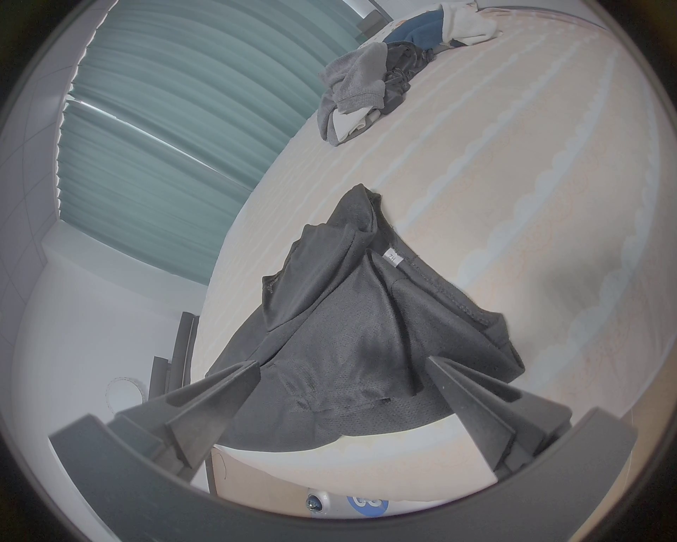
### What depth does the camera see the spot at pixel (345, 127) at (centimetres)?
29.7 cm.

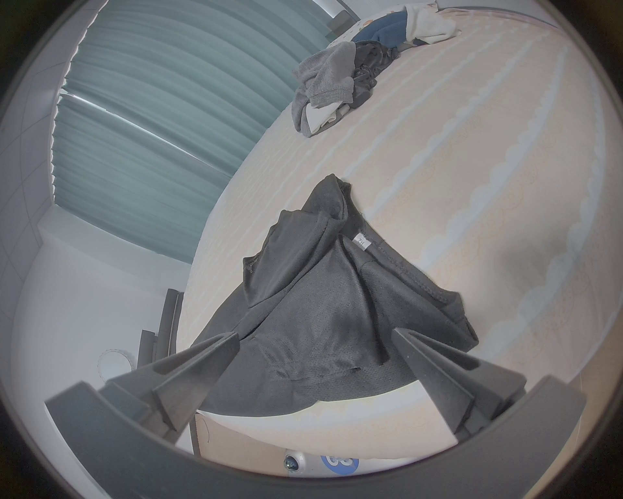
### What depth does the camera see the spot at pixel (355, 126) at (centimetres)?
24.3 cm.

